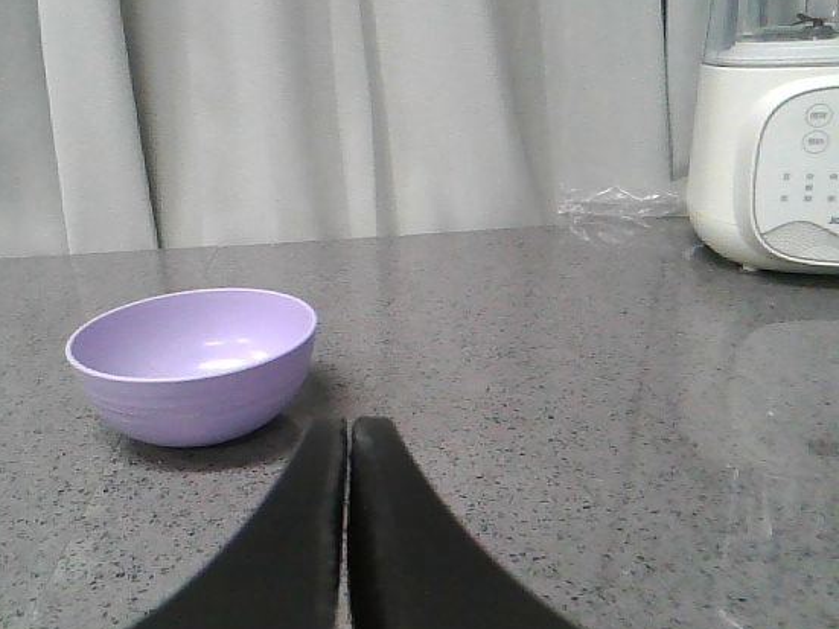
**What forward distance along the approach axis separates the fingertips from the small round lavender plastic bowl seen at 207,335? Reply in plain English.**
Ignoring sideways offset, the small round lavender plastic bowl seen at 207,335 is ahead of the fingertips along the gripper's pointing direction by 32.6 centimetres.

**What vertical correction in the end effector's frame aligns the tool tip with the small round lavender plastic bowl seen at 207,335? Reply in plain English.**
The up/down offset of the small round lavender plastic bowl seen at 207,335 from the tool axis, in the tool frame, is 12.7 centimetres down.

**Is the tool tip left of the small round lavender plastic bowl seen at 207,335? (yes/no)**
No

